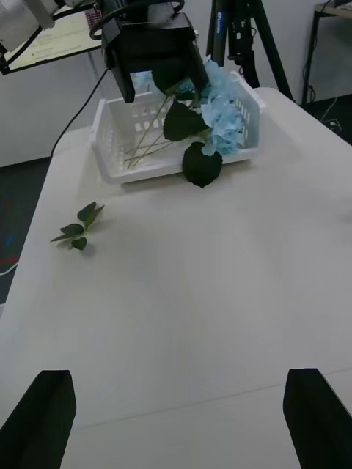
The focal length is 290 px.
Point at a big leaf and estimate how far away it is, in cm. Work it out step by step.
Position in the image: (194, 166)
Edge pixels: (184, 155), (218, 176)
Size in pixels = √((218 - 184)² + (176 - 155)²) = 40 px
Actual size ≈ 8.3 cm
Distance from the camera = focal length · actual size / size in pixels = 290 · 8.3 / 40 = 60.2 cm
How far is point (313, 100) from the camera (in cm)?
221.5
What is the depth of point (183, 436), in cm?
30.1
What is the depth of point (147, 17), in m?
0.353
